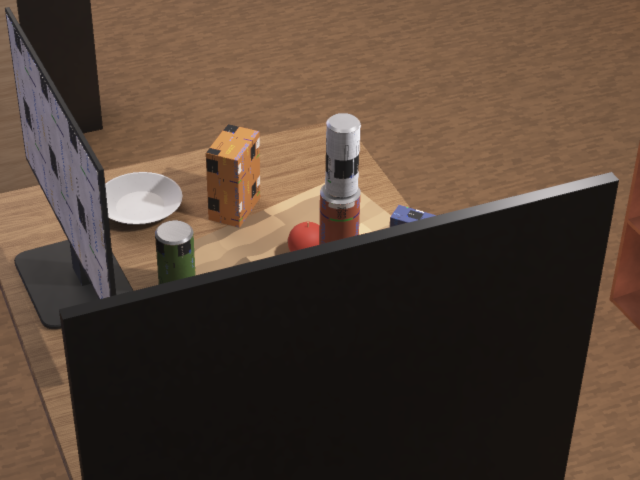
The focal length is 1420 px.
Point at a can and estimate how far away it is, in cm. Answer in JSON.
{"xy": [342, 155], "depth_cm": 223.2}
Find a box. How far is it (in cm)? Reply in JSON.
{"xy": [233, 175], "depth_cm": 258.3}
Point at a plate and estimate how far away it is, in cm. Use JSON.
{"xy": [142, 197], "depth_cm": 271.8}
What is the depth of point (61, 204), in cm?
242.8
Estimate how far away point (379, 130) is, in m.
4.16
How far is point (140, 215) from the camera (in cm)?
267.4
